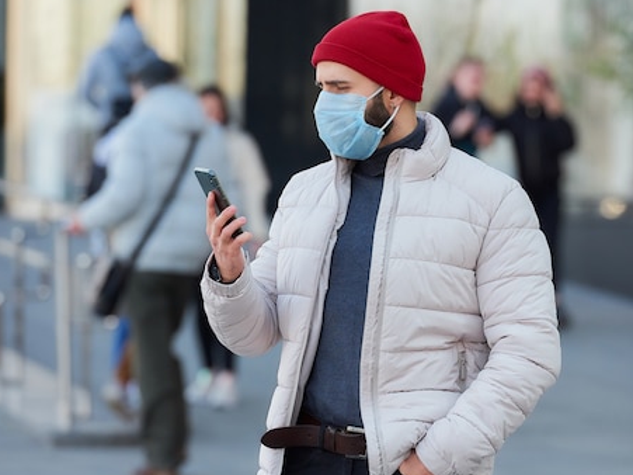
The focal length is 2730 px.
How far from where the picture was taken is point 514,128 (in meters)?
19.3

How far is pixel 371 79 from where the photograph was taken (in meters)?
5.86

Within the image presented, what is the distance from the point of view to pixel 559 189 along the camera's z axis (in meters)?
19.5

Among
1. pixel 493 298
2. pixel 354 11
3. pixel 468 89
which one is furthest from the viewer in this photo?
pixel 354 11

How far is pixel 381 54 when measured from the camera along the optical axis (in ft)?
19.2

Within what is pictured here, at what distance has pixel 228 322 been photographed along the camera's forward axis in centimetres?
586

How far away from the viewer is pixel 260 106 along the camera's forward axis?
28.8 metres

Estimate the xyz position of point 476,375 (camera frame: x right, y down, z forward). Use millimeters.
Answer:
(346, 299, 5903)

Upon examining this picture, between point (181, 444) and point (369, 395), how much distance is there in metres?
6.82

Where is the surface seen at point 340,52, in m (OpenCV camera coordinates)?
(0.05, -0.39, 5.83)

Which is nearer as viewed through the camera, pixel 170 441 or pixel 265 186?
pixel 170 441

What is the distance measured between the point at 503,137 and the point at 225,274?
18.9m

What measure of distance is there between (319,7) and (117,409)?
14.0 m

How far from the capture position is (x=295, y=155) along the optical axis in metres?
28.7

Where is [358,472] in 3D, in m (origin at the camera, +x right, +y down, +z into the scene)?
(0.09, 0.50, 5.82)

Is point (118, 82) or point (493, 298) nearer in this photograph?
point (493, 298)

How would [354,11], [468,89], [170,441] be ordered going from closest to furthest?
[170,441]
[468,89]
[354,11]

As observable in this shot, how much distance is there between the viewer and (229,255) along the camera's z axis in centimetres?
567

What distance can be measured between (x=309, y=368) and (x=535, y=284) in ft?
1.78

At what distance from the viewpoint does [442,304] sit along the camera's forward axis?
5.79 m

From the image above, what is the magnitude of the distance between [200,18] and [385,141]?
24420 mm

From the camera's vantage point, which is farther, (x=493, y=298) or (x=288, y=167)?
(x=288, y=167)

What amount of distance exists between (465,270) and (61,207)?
917 cm
